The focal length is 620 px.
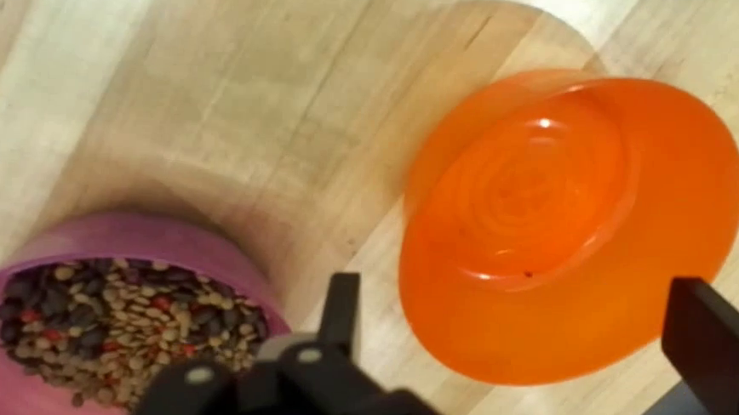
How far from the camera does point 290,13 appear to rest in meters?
0.20

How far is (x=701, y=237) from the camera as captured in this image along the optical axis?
230mm

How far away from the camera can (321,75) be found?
21.2 cm

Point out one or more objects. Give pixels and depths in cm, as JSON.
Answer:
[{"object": "orange bowl", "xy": [581, 312], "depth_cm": 25.6}]

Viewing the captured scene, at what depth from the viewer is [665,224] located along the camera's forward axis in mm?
238

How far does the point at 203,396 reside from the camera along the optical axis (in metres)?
0.10

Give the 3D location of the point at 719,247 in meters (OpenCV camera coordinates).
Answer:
(0.131, 0.015, 0.227)

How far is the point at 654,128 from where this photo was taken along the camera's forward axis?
0.717 feet

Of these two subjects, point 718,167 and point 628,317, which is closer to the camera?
point 718,167

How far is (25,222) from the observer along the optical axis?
0.22 metres

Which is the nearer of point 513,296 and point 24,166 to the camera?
point 24,166

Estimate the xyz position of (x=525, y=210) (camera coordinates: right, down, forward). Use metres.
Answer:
(0.062, 0.001, 0.244)

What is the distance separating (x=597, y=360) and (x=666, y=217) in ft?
0.21

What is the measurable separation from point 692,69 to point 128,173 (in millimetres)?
208

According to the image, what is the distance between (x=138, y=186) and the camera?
0.727ft

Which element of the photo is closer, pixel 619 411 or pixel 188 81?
pixel 188 81

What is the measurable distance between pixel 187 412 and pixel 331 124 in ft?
0.45

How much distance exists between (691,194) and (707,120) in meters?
0.04
